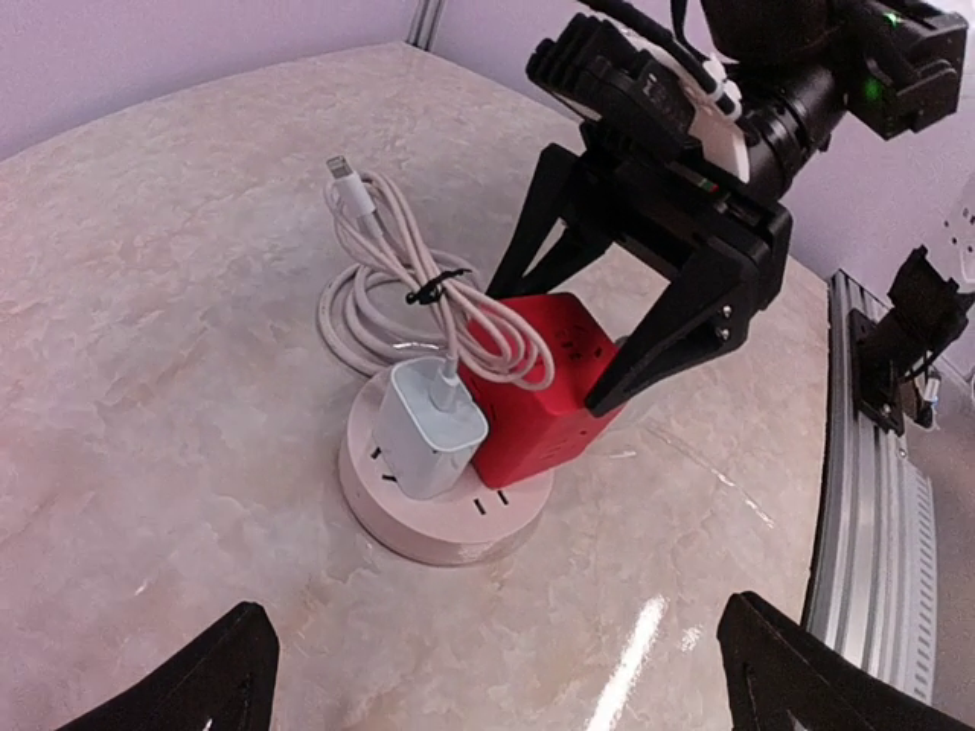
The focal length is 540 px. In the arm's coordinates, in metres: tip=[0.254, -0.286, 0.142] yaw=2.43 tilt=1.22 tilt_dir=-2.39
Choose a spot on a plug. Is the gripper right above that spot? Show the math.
Plug: at (428, 442)
Going straight down, the gripper lands at: (402, 706)
Offset right in the image: about -0.006 m, ignoring height (the point only appears right of the landing spot because of the viewpoint)
Offset up in the image: about 0.086 m
Image right, in the arm's axes = (cos(yaw), sin(yaw)) = (cos(2.43), sin(2.43)) = (-0.757, 0.653)
Image up, in the arm's axes = (-sin(yaw), cos(yaw)) = (-0.653, -0.757)
Move = offset right * image right + offset up * image up = -0.006 * (-0.757, 0.653) + 0.086 * (-0.653, -0.757) = (-0.052, -0.069) m
New position = tip + move = (0.254, -0.286) + (-0.052, -0.069) = (0.202, -0.355) m
Length of the move = sqrt((-0.052)^2 + (-0.069)^2) = 0.086 m
Lined up (within 0.02 m)? 0.086 >= 0.02, so no
